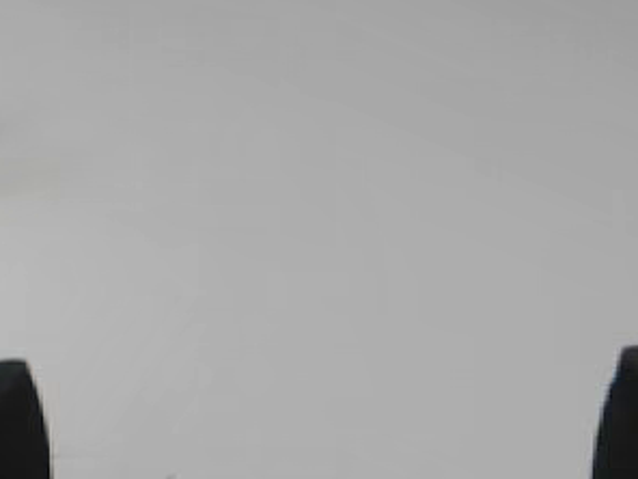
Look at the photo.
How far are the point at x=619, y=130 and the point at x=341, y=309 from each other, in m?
They're about 0.10 m apart.
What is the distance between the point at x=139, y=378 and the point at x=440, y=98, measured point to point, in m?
I get 0.11 m.
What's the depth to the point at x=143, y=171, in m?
Roughly 0.29 m.
